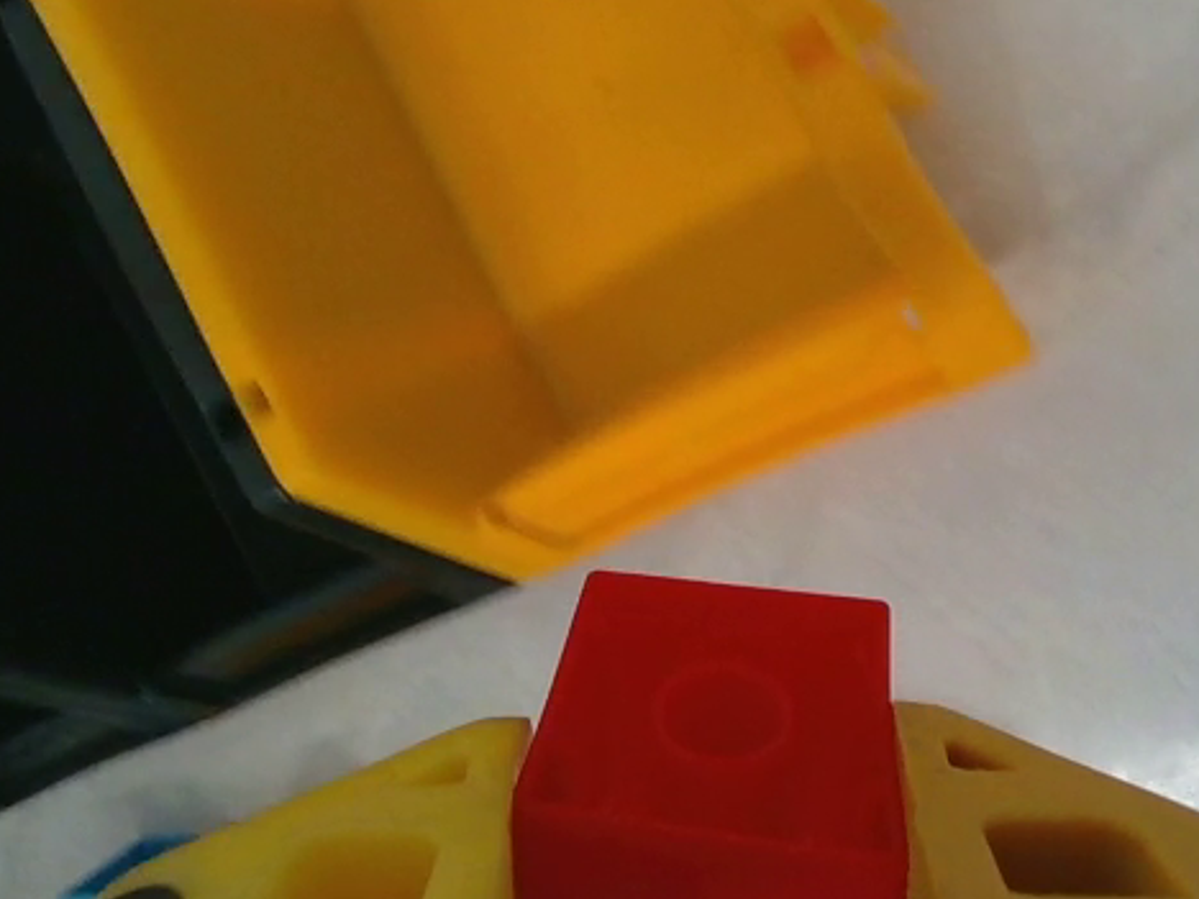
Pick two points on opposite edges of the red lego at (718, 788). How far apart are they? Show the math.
Real size ≈ 2.8 cm
Opposite edges: (516, 788), (900, 788)
Size in pixels = 900 − 516 = 384 px
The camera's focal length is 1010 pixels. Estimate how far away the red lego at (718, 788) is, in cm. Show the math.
Depth = focal length × real size ÷ size in pixels = 1010 × 2.8 ÷ 384 = 7.4 cm
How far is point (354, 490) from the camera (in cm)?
18.4
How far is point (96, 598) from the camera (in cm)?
25.1
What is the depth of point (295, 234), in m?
0.195
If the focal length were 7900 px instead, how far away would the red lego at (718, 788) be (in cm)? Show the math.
Depth = focal length × real size ÷ size in pixels = 7900 × 2.8 ÷ 384 = 57.6 cm
